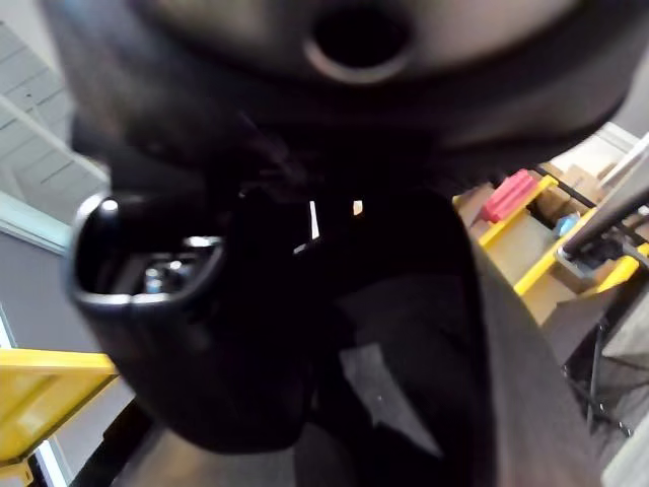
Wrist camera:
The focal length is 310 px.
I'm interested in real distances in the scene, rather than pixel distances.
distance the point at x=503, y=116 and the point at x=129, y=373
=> about 7.4 cm
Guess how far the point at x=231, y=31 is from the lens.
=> about 3.9 cm
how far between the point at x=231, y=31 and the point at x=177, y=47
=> about 0.8 cm
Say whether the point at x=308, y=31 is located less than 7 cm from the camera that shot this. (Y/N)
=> Y
